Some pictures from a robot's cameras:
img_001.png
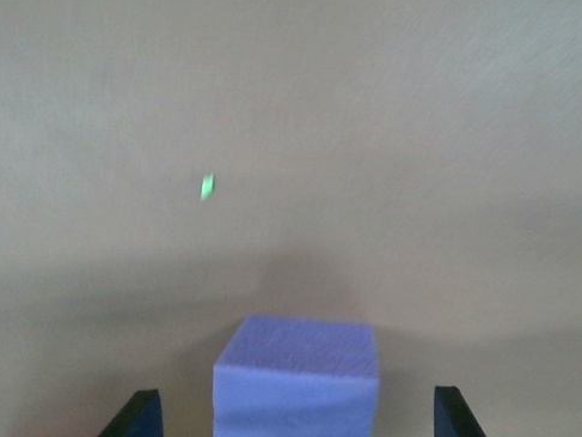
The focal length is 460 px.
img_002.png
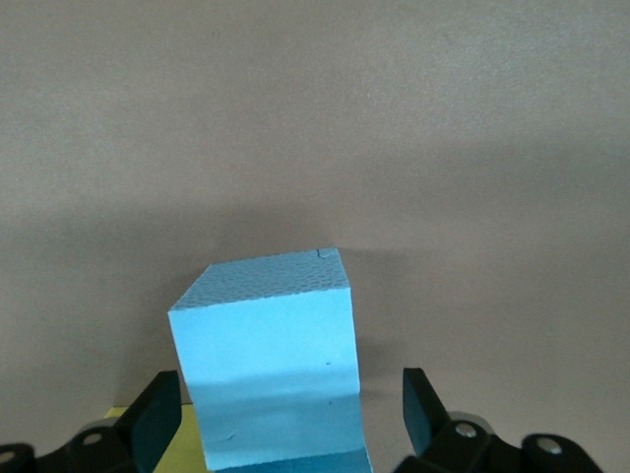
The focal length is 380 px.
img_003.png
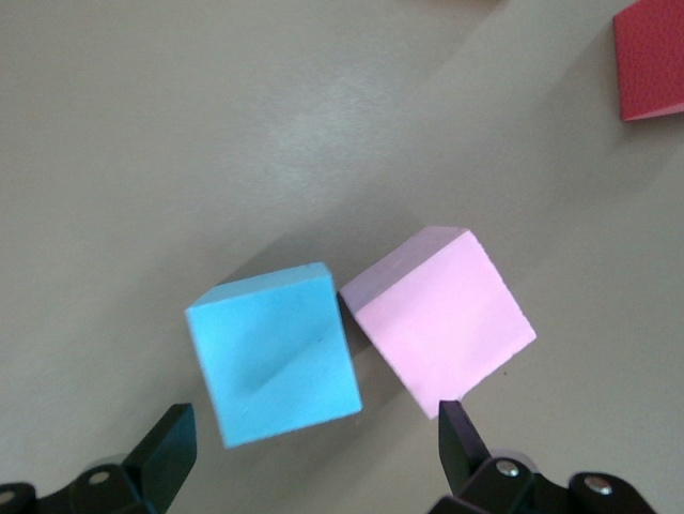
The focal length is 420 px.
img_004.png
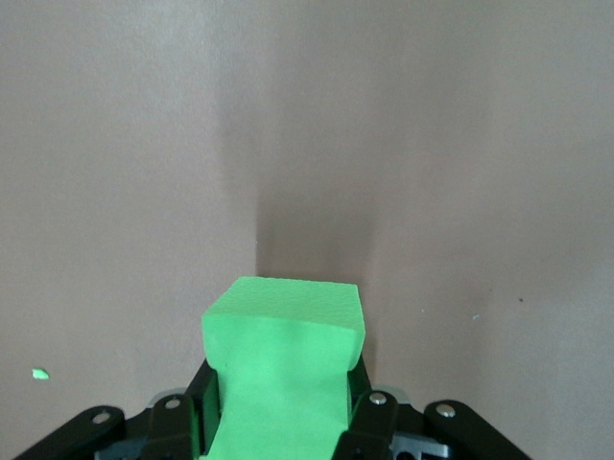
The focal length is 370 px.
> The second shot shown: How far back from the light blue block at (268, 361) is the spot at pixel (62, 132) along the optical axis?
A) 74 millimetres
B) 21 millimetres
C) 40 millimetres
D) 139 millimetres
C
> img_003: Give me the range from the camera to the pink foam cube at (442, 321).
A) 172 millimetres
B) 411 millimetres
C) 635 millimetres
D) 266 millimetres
A
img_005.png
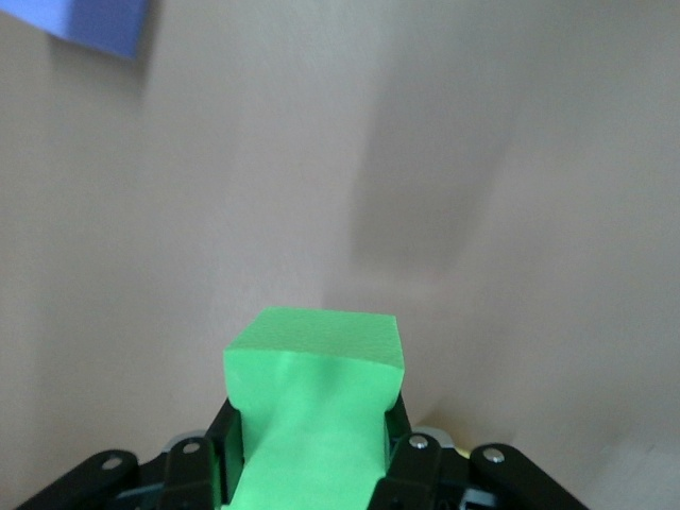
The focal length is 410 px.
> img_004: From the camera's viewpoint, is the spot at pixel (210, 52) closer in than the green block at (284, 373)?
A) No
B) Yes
A
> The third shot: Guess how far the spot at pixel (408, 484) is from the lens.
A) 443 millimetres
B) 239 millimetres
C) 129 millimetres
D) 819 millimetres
B
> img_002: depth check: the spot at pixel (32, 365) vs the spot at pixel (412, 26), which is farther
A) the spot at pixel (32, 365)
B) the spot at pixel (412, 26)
A
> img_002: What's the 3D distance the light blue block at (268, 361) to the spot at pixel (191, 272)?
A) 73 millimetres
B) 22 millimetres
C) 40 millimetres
A
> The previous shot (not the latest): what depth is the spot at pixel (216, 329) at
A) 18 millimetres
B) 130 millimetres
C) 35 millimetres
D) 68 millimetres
B
